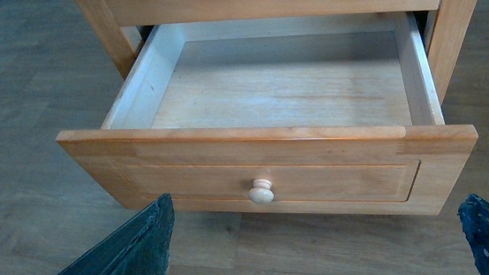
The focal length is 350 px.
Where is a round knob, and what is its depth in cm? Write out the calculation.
Position in the image: (259, 194)
Edge pixels: (260, 179), (260, 203)
Span in the image = 203 - 179 = 24 px
Real span ≈ 2.4 cm
Distance = focal length × real span / span in the image = 350 × 2.4 / 24 = 35.0 cm
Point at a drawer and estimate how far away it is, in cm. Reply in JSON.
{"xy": [316, 106], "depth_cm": 46.0}
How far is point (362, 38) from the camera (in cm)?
52.9
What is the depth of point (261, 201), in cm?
34.0
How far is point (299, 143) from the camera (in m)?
0.298
